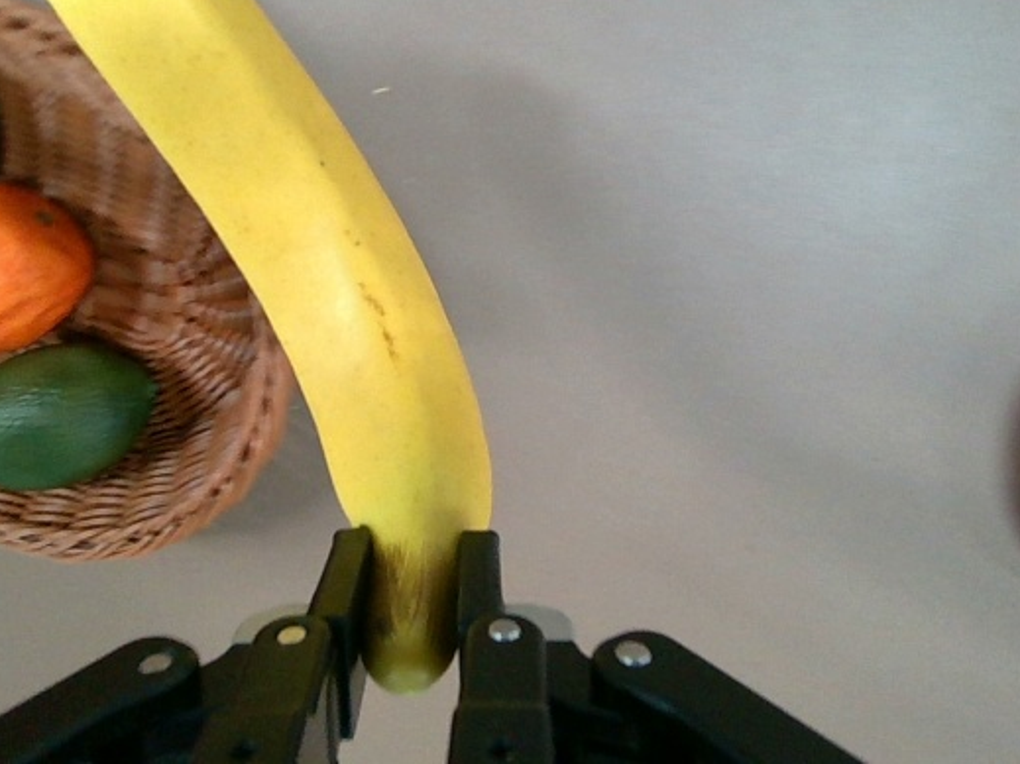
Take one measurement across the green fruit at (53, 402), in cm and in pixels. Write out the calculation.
True span: about 6.2 cm
Endpoints: (36, 350), (80, 480)
Span in the image = sqrt((80 - 36)^2 + (480 - 350)^2) = 137 px
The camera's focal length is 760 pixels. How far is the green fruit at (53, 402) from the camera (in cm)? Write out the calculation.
Distance = focal length * true span / span in the image = 760 * 6.2 / 137 = 34.4 cm
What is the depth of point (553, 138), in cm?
34.0
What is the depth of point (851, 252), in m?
0.337
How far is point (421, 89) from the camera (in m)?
0.341
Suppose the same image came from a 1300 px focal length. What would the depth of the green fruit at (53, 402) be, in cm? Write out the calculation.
Distance = focal length * true span / span in the image = 1300 * 6.2 / 137 = 58.8 cm
